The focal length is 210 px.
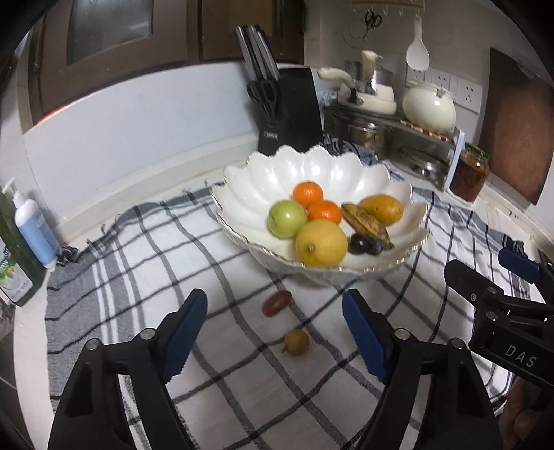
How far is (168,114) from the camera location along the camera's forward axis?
338mm

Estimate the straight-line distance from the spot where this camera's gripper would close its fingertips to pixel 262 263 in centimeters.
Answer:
7.8

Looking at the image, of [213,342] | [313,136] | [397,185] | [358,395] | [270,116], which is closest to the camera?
[358,395]

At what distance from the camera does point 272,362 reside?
163mm

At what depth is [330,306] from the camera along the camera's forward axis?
0.688 ft

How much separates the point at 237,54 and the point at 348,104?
0.324 m

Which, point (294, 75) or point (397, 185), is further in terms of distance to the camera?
point (294, 75)

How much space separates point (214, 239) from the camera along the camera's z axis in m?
0.289

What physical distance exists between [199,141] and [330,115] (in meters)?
0.372

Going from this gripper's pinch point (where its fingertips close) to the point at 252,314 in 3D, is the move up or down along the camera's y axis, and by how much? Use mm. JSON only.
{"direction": "down", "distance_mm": 45}

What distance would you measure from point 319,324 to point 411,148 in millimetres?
617

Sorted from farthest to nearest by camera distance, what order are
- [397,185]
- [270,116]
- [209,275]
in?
[270,116]
[397,185]
[209,275]

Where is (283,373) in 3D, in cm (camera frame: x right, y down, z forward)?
(0.8, 11.9, 15.6)

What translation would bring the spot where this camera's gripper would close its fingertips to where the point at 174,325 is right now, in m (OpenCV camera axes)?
(-0.039, 0.000, -0.059)

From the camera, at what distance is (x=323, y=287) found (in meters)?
0.228

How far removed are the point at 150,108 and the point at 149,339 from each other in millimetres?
418

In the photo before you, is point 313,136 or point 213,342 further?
point 313,136

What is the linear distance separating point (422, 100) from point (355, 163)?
29.9cm

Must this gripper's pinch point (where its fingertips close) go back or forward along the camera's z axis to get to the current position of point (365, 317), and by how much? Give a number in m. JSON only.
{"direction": "back", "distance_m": 0.052}

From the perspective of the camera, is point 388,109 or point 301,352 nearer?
point 301,352

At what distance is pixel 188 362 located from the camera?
0.530 feet

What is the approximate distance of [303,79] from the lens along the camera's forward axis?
36.2 centimetres

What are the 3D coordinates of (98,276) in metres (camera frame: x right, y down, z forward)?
(-0.258, 0.061, 0.229)

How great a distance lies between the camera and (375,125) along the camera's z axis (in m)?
0.459

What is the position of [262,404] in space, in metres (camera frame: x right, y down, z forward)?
(-0.010, 0.140, 0.136)

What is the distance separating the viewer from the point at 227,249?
27.4cm

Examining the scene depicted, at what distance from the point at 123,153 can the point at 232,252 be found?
0.304m
